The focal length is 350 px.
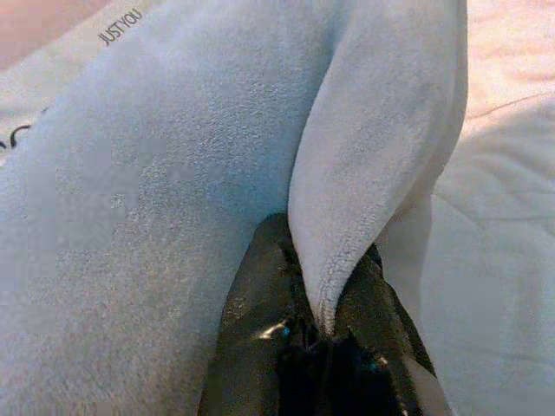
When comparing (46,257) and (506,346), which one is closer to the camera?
(46,257)

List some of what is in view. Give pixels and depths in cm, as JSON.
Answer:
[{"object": "grey pillow", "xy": [364, 164], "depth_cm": 7.3}]

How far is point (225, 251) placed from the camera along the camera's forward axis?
83 mm

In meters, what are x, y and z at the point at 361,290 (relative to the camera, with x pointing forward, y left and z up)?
(0.063, -0.015, -0.015)

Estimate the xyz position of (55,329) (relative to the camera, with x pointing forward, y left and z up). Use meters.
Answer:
(0.065, 0.041, -0.023)

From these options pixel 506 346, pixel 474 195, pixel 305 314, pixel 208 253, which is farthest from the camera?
pixel 474 195

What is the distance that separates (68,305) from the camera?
0.068 meters

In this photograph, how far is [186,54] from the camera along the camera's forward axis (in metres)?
0.094

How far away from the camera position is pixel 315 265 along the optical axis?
0.216ft

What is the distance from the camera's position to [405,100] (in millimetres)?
75

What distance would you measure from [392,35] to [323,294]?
2.36 inches

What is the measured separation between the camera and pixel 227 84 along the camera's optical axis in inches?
3.58

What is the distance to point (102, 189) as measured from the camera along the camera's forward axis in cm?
8.1

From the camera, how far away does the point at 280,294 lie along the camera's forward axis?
0.202 ft

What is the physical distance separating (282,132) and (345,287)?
0.146 feet

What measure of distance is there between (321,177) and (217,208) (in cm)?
2.7

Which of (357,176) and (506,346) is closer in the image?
(357,176)

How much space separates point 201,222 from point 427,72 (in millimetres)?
61
